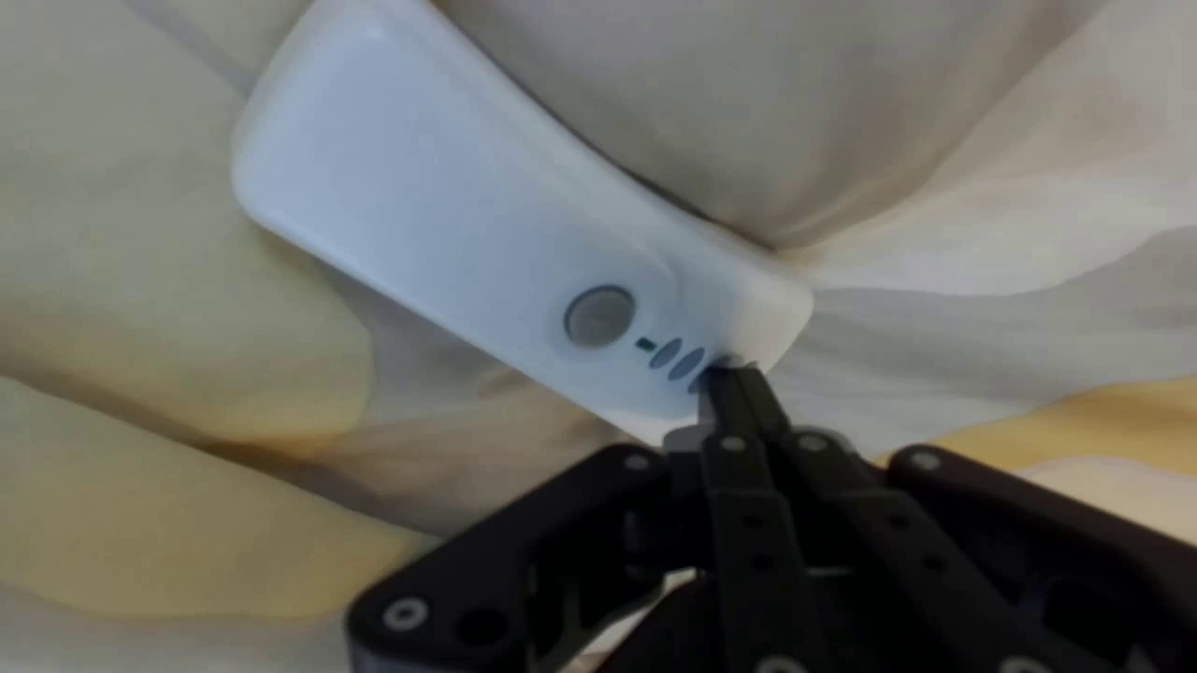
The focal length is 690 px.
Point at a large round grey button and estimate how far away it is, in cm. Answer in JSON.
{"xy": [599, 318], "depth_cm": 13.3}
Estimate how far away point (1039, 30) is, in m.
0.118
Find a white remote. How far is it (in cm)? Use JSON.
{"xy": [449, 207], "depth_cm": 11.3}
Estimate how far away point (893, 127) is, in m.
0.127
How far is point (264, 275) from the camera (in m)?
0.127
